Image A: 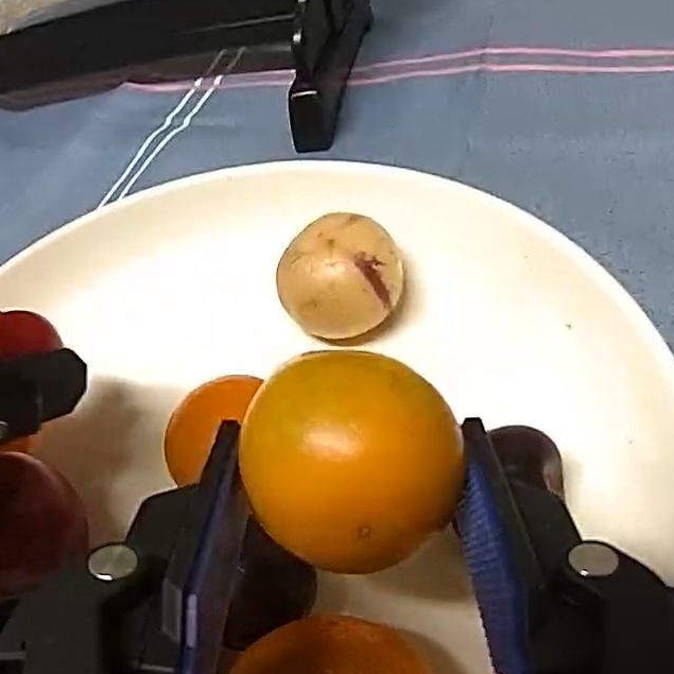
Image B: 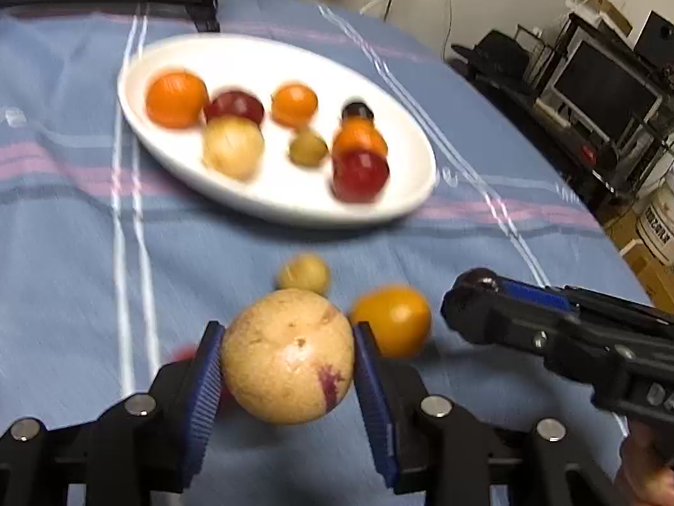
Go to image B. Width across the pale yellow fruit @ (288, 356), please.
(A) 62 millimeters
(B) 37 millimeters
(B) 37 millimeters
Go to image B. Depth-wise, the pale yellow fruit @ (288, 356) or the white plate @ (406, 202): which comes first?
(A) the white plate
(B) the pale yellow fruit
(B) the pale yellow fruit
